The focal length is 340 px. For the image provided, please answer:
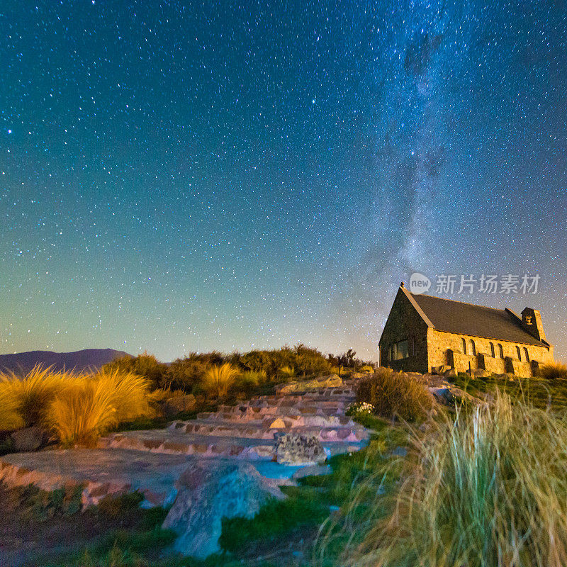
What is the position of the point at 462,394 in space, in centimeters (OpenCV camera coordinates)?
(433, 268, 832)

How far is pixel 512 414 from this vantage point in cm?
265

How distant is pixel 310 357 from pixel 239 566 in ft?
48.7

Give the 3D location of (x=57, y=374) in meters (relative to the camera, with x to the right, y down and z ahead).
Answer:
(-4.90, 1.97, 7.44)

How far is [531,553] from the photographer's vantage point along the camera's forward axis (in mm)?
1601

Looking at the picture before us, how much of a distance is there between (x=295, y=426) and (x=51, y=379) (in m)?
5.17

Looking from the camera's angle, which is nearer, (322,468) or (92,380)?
(322,468)

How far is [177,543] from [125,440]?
404 cm

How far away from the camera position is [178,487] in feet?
9.82

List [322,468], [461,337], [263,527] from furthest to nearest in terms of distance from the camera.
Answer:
[461,337] > [322,468] > [263,527]

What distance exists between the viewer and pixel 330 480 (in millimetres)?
3691

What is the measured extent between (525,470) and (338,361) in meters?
18.1

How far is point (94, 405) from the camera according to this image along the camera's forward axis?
20.3 ft

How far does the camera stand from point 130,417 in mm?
7801

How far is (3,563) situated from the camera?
91.5 inches

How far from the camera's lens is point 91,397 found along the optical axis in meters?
6.21

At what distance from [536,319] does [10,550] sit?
3105 cm

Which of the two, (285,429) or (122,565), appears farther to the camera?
(285,429)

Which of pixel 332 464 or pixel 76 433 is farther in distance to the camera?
pixel 76 433

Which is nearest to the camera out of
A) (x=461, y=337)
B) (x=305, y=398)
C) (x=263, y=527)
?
(x=263, y=527)

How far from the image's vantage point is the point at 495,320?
25.8 meters

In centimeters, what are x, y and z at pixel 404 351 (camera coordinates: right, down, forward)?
(819, 459, 2334)

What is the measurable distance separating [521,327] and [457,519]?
1169 inches
